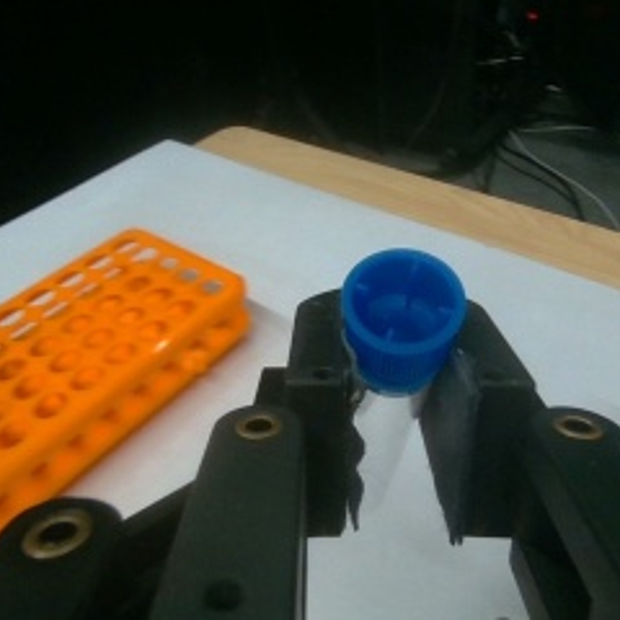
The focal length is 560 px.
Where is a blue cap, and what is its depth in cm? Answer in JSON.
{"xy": [404, 303], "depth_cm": 9.1}
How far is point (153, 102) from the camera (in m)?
1.352
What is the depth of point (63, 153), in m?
1.169
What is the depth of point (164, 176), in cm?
57.5
